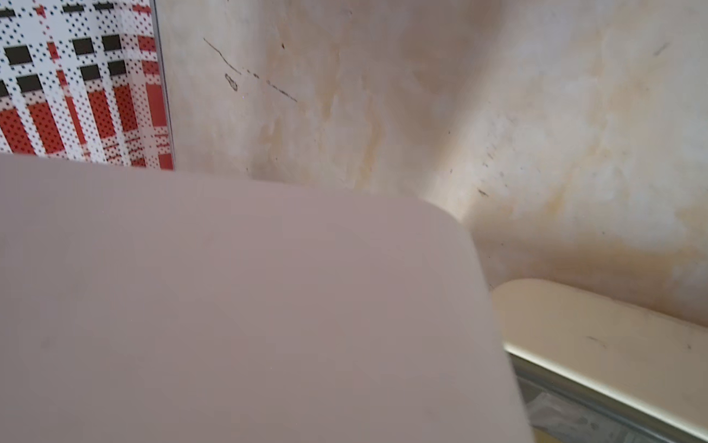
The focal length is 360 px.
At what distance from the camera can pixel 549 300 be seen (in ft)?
0.647

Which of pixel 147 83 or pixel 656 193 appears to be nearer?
pixel 656 193

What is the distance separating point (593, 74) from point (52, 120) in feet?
1.918

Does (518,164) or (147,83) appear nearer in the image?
(518,164)

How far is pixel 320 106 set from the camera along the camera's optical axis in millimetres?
308

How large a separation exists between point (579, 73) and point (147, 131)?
593 mm

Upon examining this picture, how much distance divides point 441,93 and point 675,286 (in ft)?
0.509

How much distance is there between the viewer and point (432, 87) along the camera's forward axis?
0.779ft

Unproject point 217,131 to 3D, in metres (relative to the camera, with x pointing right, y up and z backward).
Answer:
(-0.164, 0.099, -0.440)

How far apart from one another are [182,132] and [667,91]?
50.8 cm

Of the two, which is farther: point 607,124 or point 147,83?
point 147,83

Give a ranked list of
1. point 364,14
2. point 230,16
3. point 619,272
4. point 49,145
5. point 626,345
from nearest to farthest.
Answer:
1. point 626,345
2. point 619,272
3. point 364,14
4. point 230,16
5. point 49,145

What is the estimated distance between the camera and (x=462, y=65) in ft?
0.724

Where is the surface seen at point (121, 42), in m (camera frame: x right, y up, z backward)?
(-0.309, 0.219, -0.491)

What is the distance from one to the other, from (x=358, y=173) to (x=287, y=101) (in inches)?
3.67

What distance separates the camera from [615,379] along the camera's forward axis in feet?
0.495

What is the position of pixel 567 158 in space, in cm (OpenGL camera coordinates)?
(11.1, 3.0, -19.9)

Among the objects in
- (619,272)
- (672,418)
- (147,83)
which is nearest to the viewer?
(672,418)

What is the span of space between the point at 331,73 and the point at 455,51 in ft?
0.337

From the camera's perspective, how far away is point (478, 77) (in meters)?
0.216

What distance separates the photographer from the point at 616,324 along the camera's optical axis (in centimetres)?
17.6

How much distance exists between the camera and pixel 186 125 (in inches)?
19.40

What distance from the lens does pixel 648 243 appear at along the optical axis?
18.6 cm
